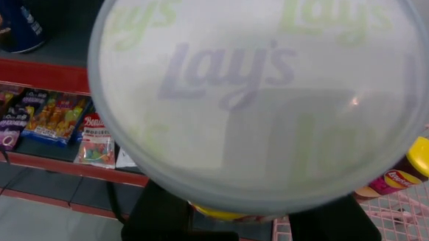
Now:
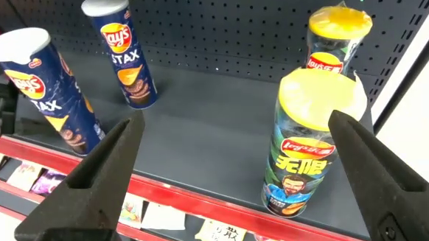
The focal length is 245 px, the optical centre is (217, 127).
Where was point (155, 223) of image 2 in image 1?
[129, 161]
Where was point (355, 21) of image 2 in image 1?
out of view
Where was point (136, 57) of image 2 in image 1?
out of view
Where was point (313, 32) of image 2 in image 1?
out of view
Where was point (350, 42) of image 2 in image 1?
out of view
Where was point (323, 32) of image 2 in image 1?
out of view
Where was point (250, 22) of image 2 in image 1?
out of view
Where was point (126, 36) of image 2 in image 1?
out of view
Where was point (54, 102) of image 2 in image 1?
out of view
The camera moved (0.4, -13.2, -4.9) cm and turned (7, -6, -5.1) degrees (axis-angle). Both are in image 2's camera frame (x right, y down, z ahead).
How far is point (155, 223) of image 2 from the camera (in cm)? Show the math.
In image 1: (129, 161)
Lens distortion: small
With the camera's turn undone = (129, 161) rotated by (-7, 6, 5.1) degrees = (151, 184)
Shift in y = 184 - 223 = -39 px
Pixels from centre = 184 - 127 = 57 px
Depth = (focal length * move down - pixels from centre * move ahead) / shift = (245 * (-13.2) - 57 * (-4.9)) / (-39) = (-3234 - (-279.3)) / (-39) = -2954.7 / (-39) = 75.8 cm
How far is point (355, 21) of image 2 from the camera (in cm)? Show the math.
In image 1: out of view, so can't triangulate
Depth by eye ~ 28.1 cm
